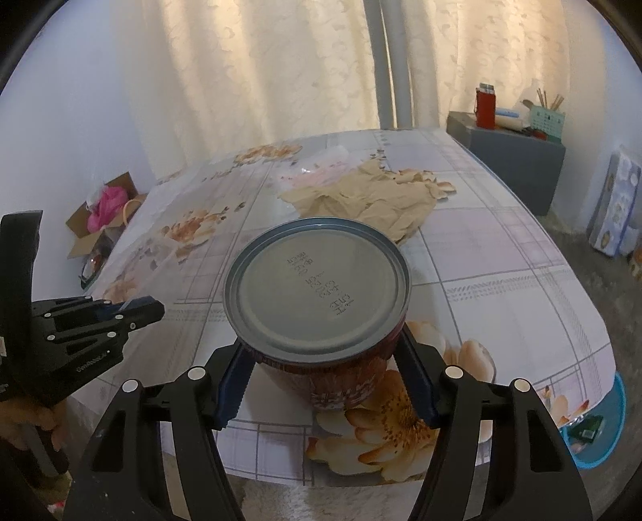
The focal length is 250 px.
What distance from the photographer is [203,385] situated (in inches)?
2.61

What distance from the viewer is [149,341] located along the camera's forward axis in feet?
0.562

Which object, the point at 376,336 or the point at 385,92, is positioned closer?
the point at 376,336

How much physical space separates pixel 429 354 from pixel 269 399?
3.95 inches

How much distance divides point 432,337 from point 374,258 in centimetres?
8.7

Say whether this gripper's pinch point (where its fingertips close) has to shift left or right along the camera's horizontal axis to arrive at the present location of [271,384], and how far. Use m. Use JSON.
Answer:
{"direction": "left", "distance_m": 0.037}

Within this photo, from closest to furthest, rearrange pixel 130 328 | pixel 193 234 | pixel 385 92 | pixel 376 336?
pixel 376 336
pixel 130 328
pixel 193 234
pixel 385 92

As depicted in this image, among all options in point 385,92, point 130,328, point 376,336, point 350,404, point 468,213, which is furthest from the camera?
point 385,92

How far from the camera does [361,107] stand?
2.812 ft

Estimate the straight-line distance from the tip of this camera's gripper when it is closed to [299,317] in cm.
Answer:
5.6

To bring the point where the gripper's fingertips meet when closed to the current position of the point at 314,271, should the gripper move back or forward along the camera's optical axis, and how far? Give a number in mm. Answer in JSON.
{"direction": "back", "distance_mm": 39}

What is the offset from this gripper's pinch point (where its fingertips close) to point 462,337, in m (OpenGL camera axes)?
(0.086, -0.011, -0.009)

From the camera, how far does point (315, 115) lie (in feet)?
2.858

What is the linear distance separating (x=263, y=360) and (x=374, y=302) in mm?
42

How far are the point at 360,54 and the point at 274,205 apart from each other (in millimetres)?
869

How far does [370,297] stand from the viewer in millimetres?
81

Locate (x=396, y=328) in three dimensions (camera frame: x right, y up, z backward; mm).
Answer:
(22, -21, -76)

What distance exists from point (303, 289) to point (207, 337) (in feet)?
0.426

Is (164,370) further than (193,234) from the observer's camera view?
No

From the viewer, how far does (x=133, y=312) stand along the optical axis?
0.464ft

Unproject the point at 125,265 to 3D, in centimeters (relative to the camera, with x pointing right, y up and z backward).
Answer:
(-29.3, -0.3, -26.7)

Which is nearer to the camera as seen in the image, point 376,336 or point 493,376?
point 376,336

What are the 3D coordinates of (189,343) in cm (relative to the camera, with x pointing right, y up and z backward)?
(-11.1, -6.4, -16.8)

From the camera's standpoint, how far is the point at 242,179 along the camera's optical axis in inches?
14.96

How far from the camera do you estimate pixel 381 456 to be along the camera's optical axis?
9.8cm

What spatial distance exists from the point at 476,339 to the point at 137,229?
1.630 ft

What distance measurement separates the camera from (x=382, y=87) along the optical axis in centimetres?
78.5
